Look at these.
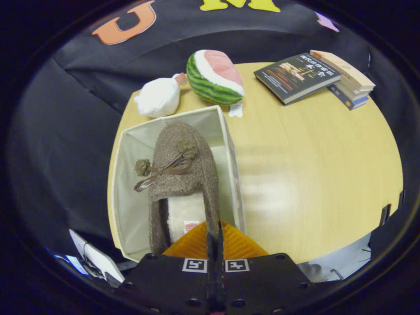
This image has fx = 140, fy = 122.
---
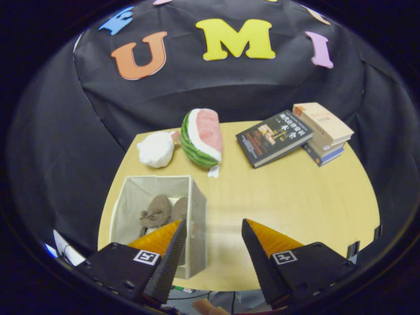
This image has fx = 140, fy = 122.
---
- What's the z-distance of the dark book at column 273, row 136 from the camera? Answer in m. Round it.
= 0.48
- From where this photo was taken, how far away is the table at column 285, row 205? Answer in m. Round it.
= 0.36
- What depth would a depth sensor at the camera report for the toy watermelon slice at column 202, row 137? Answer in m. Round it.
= 0.46
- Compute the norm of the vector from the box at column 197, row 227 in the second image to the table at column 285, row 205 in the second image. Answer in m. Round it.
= 0.27
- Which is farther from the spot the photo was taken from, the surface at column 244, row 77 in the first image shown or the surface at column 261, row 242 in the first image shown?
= surface at column 244, row 77 in the first image shown
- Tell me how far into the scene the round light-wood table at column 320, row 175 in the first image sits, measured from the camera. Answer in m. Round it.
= 0.26
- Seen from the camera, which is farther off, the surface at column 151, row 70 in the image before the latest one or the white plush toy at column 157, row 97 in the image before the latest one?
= surface at column 151, row 70 in the image before the latest one
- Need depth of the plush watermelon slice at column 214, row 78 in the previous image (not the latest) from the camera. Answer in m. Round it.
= 0.30
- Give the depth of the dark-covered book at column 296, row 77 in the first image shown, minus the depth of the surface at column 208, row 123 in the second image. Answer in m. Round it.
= -0.20
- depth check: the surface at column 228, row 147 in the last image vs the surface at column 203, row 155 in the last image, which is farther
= surface at column 228, row 147 in the last image
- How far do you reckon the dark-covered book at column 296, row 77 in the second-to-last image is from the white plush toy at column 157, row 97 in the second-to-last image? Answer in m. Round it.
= 0.42
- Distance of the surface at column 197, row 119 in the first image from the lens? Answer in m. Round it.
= 0.23
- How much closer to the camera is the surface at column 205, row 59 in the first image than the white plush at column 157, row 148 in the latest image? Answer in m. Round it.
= 0.19
